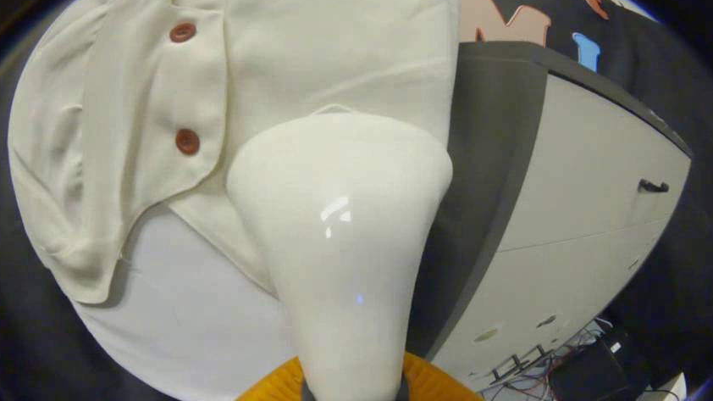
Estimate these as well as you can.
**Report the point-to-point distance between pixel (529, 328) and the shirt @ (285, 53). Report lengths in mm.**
About 500 mm

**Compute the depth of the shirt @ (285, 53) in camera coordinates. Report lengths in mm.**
About 121 mm

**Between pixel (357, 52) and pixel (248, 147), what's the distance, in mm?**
About 80 mm

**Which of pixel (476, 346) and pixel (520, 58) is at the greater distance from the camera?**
Pixel (476, 346)

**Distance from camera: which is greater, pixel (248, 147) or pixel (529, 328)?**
Pixel (529, 328)

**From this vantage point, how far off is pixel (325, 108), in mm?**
About 135 mm

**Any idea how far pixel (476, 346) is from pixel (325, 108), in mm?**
About 393 mm

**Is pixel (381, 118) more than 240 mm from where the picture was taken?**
No

